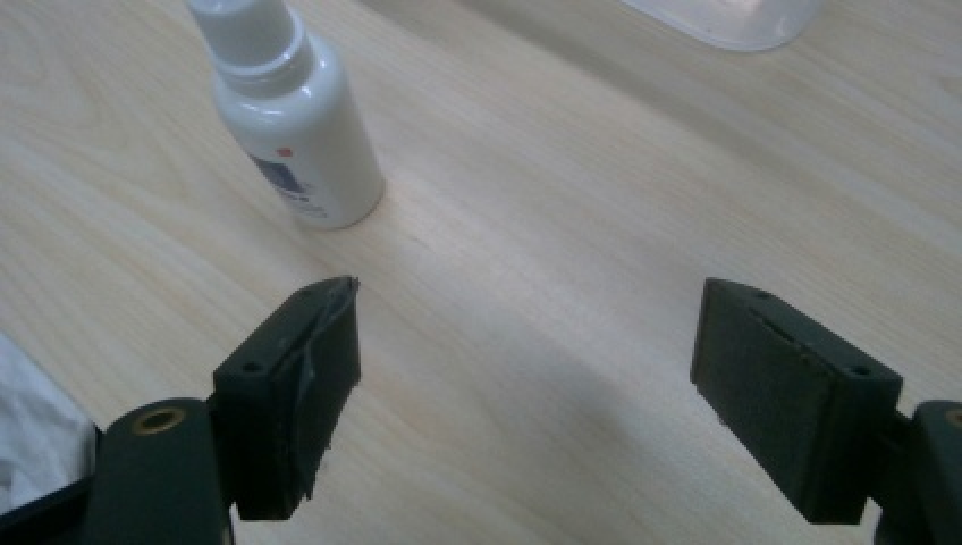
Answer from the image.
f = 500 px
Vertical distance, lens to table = 14.0cm.
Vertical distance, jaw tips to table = 3.1cm.
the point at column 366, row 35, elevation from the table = 0.0cm.
